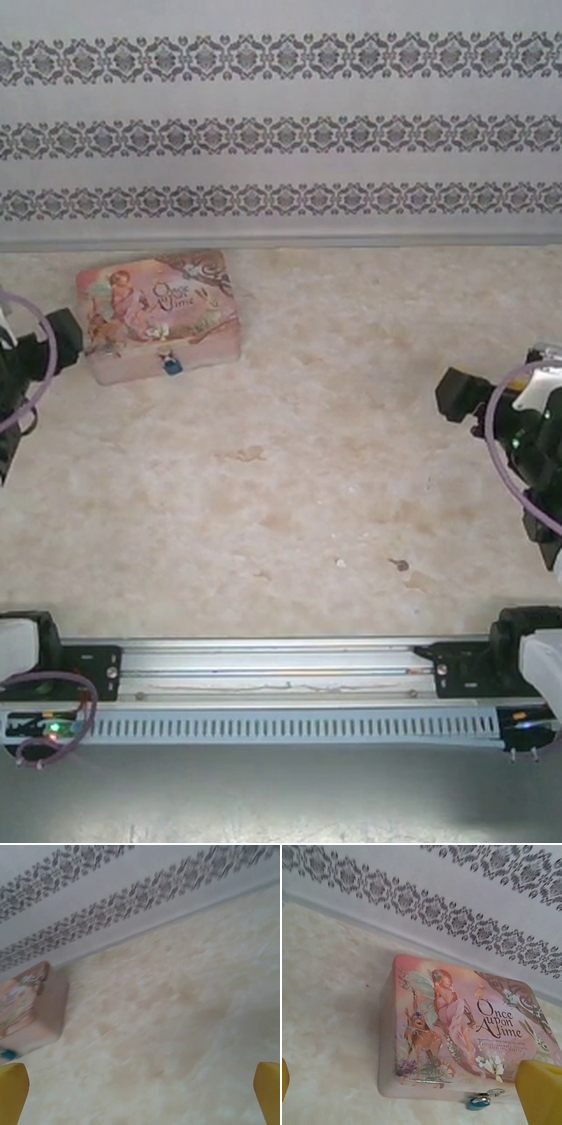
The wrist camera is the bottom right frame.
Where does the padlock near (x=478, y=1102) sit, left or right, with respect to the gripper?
right
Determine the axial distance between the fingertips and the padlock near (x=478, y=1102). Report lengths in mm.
roughly 121 mm
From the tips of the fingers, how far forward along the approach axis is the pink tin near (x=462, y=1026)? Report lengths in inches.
roughly 6.7 in
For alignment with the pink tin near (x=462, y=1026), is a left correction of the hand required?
no
